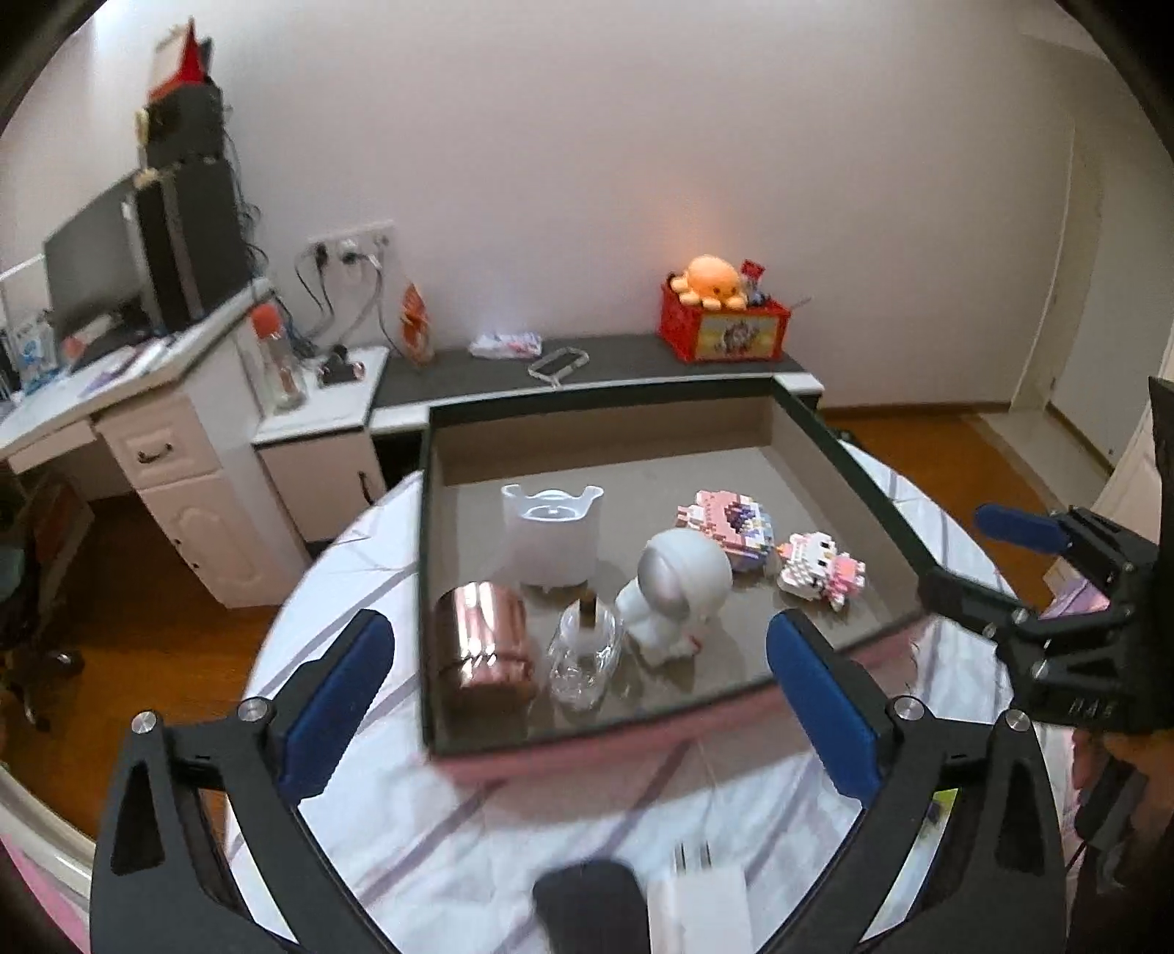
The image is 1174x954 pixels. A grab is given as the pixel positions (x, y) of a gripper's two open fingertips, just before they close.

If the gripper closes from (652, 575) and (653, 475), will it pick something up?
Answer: No

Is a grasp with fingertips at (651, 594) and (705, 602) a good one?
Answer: No

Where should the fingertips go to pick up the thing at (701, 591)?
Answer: [[612, 580], [742, 620]]

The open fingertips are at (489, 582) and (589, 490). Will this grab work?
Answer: Yes

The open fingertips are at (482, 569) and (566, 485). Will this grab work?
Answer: Yes

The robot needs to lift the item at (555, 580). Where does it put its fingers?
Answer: [[489, 540], [619, 535]]

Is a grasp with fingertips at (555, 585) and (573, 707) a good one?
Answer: Yes

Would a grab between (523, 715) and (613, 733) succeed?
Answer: No

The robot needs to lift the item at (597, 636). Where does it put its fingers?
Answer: [[548, 625], [628, 638]]

